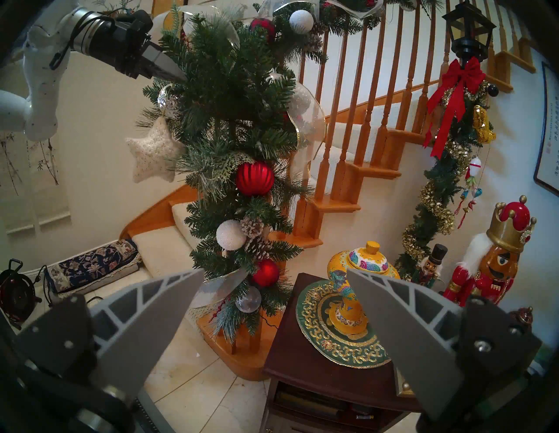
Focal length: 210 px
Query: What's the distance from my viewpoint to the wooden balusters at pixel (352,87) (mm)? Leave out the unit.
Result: 894
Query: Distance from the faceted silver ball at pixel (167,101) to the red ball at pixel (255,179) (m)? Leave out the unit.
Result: 0.249
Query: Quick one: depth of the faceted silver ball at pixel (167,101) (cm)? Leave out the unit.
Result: 40.5
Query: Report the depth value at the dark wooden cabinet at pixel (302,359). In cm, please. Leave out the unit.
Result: 38.9
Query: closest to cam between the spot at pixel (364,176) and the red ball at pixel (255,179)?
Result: red ball at pixel (255,179)
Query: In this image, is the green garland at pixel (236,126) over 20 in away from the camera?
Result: No
